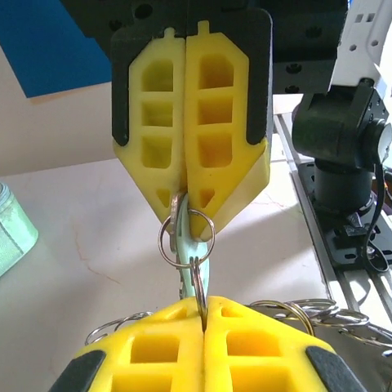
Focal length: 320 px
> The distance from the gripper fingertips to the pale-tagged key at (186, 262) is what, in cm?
about 1.7 cm
